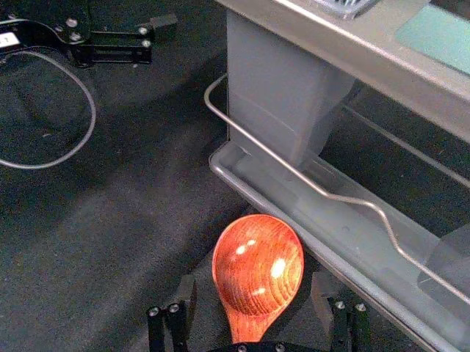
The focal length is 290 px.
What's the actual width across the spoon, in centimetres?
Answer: 6.0 centimetres
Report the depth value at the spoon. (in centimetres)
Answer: 19.8 centimetres
